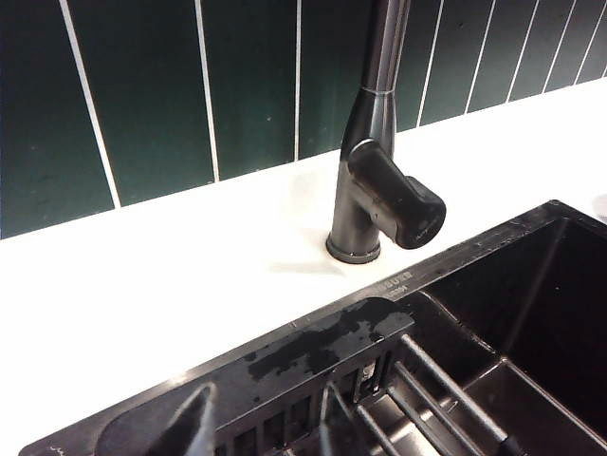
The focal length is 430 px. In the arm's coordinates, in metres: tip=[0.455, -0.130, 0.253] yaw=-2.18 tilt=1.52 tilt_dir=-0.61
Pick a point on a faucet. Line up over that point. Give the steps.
Faucet: at (377, 199)
Going straight down, the gripper lands: below the picture
Offset right in the picture ≈ 0.047 m
Offset up in the picture ≈ 0.169 m
Picture right, in the arm's axes = (cos(yaw), sin(yaw)) = (cos(-2.18), sin(-2.18)) = (-0.572, -0.820)
Picture up, in the arm's axes = (-sin(yaw), cos(yaw)) = (0.820, -0.572)
Move = offset right · picture right + offset up · picture up = 0.047 · (-0.572, -0.820) + 0.169 · (0.820, -0.572) = (0.112, -0.135) m
Goal = tip + move = (0.455, -0.130) + (0.112, -0.135) = (0.567, -0.265) m
Distance to move = √(0.112² + (-0.135)²) = 0.175 m
Lined up already (within 0.02 m)? 0.175 ≥ 0.02, so no
